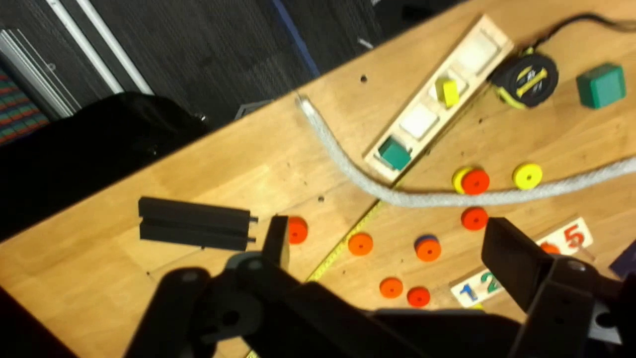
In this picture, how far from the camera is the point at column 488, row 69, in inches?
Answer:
17.3
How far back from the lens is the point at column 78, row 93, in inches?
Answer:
50.8
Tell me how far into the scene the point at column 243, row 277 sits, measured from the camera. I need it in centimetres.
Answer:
11.0
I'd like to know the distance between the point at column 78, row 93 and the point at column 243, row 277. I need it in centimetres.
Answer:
148.5
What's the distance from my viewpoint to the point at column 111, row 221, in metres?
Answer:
0.535
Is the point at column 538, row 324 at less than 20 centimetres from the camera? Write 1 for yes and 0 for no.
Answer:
1
